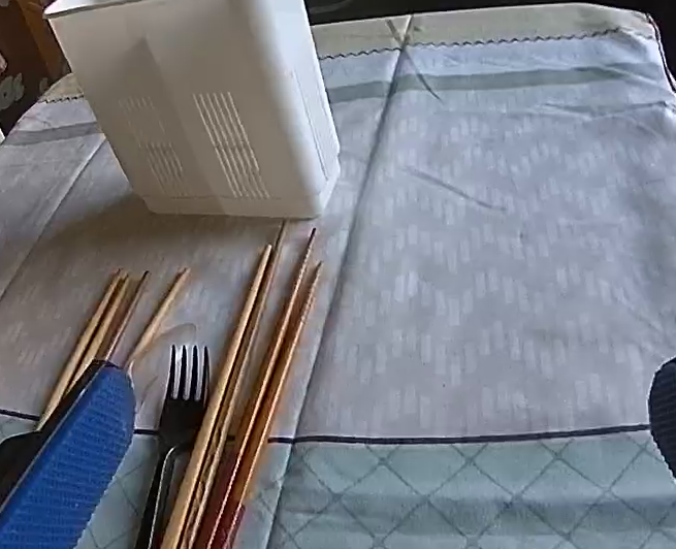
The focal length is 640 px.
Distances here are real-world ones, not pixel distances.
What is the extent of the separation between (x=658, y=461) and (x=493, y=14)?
16.64 inches

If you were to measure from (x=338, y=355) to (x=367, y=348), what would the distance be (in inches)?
0.60

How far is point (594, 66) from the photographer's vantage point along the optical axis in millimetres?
434

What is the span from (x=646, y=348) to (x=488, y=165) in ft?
0.530

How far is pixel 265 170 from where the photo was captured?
362 millimetres

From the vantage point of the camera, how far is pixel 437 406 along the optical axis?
0.284 metres

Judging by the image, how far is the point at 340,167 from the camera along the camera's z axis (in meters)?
0.407

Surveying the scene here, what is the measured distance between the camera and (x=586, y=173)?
0.361 meters

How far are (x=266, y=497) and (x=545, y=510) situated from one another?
0.391 ft

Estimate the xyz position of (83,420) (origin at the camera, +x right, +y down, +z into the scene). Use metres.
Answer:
(-0.044, 0.026, 0.101)

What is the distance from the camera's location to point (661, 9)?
108.1cm

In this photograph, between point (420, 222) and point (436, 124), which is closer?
point (420, 222)

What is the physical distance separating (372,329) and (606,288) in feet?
0.396

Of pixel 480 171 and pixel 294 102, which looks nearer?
pixel 294 102

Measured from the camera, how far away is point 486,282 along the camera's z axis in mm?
325

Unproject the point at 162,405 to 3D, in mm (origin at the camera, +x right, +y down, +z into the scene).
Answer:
(-90, 68, 314)

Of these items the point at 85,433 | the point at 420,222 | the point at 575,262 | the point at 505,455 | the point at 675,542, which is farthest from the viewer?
the point at 420,222

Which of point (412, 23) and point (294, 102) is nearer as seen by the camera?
point (294, 102)

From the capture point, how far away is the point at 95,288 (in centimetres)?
38.9

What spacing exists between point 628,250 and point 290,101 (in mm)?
197

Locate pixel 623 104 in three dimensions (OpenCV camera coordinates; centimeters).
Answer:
(19.5, -11.3, 39.2)

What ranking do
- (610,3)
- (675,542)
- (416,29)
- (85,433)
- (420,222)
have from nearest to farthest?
(85,433) < (675,542) < (420,222) < (416,29) < (610,3)

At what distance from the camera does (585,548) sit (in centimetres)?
22.2
